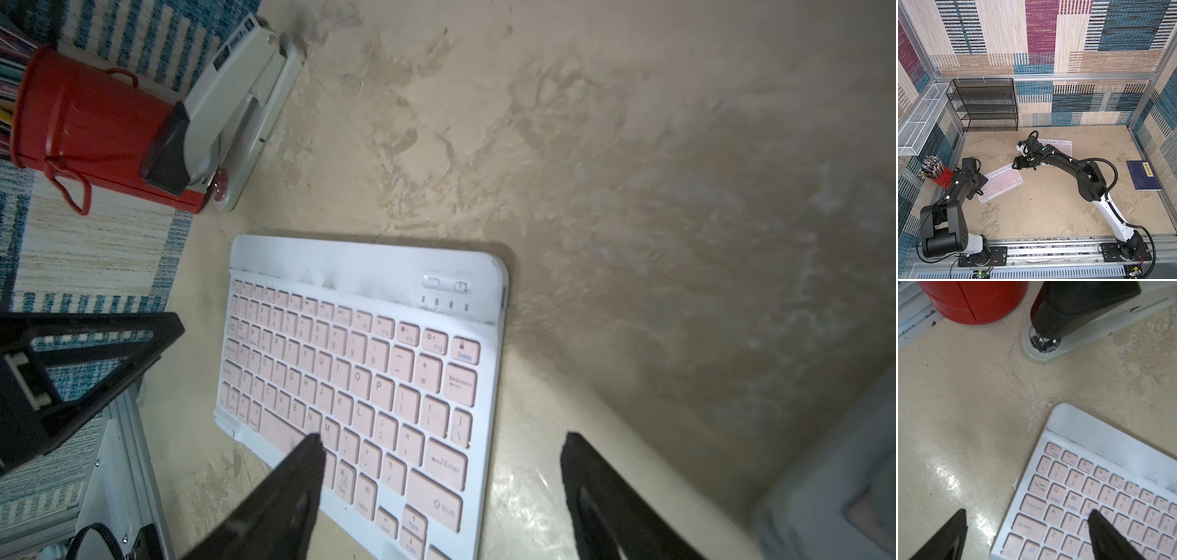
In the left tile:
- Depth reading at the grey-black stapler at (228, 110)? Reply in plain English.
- The camera sees the grey-black stapler at (228, 110) at a depth of 23.7 centimeters.
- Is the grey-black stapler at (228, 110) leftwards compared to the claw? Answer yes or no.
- Yes.
